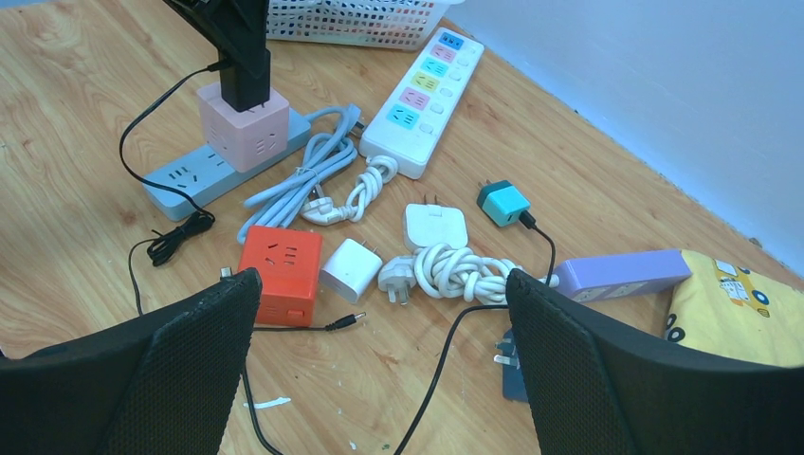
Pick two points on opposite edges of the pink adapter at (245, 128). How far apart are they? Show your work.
Real size ≈ 7.5 cm
Edges: (203, 126), (287, 130)
Size in pixels = √((287 - 203)² + (130 - 126)²) = 84 px
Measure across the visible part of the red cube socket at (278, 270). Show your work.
Real size ≈ 7.7 cm
Edges: (272, 324), (284, 229)
Size in pixels = √((284 - 272)² + (324 - 229)²) = 96 px
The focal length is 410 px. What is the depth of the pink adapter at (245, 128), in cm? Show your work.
Depth = focal length · real size / size in pixels = 410 · 7.5 / 84 = 36.6 cm
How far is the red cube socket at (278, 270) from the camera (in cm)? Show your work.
Depth = focal length · real size / size in pixels = 410 · 7.7 / 96 = 32.9 cm
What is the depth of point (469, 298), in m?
0.354
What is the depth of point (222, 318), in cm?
11.7
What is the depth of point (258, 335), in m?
0.334
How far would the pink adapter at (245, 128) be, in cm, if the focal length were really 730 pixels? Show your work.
Depth = focal length · real size / size in pixels = 730 · 7.5 / 84 = 65.2 cm
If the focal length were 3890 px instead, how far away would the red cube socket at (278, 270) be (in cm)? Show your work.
Depth = focal length · real size / size in pixels = 3890 · 7.7 / 96 = 312.0 cm
